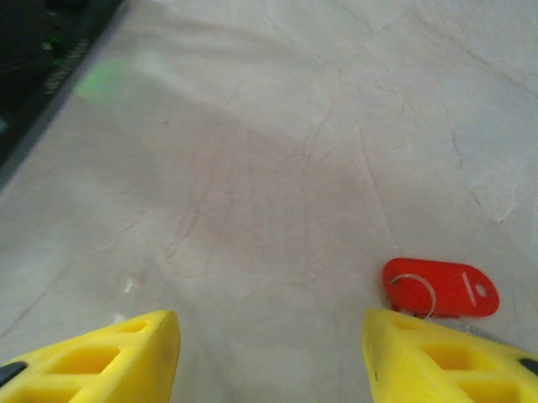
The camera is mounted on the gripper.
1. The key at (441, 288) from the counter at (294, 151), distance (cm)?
Around 9.0 cm, point to point.
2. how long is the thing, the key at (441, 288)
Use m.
I'd put the key at (441, 288) at 0.048 m.
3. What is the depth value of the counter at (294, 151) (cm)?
About 16.9 cm from the camera.
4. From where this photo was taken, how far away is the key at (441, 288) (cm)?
Depth: 12.6 cm.
